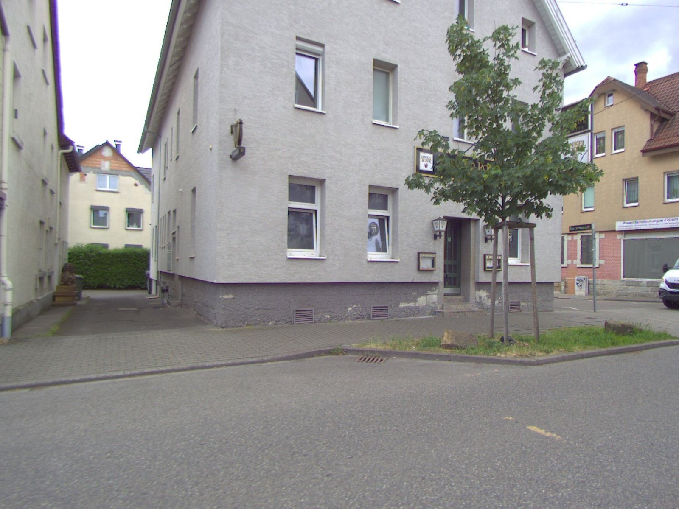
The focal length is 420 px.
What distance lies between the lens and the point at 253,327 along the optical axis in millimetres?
8963

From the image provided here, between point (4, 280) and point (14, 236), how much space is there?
2270 millimetres

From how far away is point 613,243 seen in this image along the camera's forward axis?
78.1ft

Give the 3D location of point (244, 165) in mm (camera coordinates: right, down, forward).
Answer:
(-2065, -1866, 9094)

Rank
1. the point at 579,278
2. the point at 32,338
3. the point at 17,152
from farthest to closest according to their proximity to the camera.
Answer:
the point at 579,278 → the point at 17,152 → the point at 32,338

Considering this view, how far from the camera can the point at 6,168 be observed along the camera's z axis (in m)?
8.39

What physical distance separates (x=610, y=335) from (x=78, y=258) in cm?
3319

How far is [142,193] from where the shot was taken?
35395 millimetres

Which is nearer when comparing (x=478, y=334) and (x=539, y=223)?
(x=478, y=334)

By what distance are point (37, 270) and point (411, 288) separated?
1071cm

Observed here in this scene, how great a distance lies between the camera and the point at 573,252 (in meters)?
25.8

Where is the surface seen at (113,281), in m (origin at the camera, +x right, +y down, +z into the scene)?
(-17.30, 2.01, 31.94)

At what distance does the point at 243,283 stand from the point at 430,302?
17.5ft

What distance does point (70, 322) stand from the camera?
31.8ft

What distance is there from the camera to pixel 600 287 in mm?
24234

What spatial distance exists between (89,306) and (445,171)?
41.8ft

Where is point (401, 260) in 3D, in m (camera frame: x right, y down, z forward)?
(1.65, 0.16, 11.06)

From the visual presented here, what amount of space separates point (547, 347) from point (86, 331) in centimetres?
899

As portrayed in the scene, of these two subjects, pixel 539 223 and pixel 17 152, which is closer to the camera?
pixel 17 152

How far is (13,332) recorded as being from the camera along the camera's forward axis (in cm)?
810

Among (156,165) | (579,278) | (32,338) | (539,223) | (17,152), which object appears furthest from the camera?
(579,278)

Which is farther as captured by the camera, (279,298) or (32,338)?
(279,298)

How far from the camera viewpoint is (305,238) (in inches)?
401
